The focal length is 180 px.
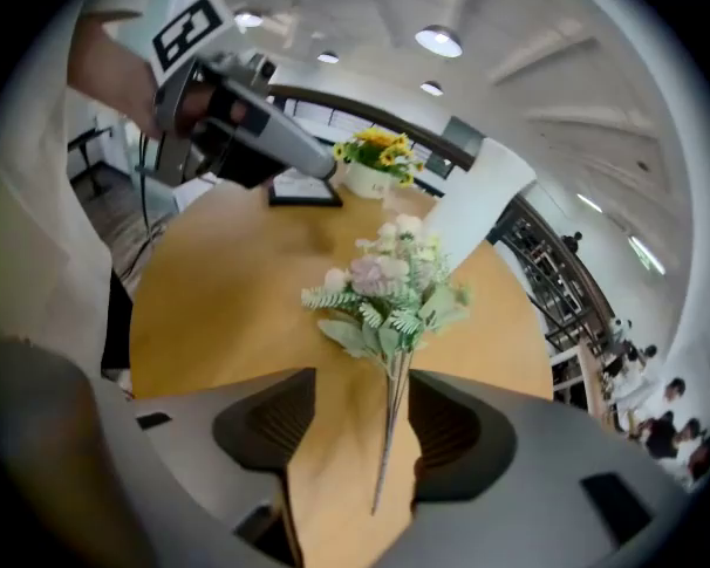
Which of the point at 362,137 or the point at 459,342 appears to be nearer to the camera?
the point at 459,342

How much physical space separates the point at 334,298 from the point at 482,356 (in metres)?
0.256

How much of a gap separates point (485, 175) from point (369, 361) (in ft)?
0.819

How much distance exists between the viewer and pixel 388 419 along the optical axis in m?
0.140

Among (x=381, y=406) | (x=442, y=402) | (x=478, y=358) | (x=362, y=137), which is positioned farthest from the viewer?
(x=362, y=137)

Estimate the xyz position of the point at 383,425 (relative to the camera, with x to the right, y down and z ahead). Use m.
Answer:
(0.027, 0.134, 0.138)

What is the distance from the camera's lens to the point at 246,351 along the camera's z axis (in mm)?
139

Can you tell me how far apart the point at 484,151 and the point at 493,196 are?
0.057m

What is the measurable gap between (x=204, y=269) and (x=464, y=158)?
33.92 inches

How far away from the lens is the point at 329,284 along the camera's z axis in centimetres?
16.9

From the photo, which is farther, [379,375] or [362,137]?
[362,137]

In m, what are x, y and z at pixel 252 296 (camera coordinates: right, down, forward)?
(-0.108, 0.013, 0.171)

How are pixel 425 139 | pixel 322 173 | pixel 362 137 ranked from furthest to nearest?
pixel 425 139, pixel 362 137, pixel 322 173

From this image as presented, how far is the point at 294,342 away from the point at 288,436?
0.098 metres

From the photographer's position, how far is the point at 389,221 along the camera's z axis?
37.0 centimetres

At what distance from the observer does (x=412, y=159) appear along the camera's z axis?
33.7 cm

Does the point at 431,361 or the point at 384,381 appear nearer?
the point at 384,381

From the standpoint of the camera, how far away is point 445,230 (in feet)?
0.690

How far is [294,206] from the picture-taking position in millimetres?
289

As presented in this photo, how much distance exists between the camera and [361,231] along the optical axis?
31.0cm

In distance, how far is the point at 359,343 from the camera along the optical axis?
15.6 cm

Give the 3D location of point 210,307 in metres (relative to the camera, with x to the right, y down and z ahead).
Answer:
(-0.144, 0.023, 0.147)

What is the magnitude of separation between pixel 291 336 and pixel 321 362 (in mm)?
39
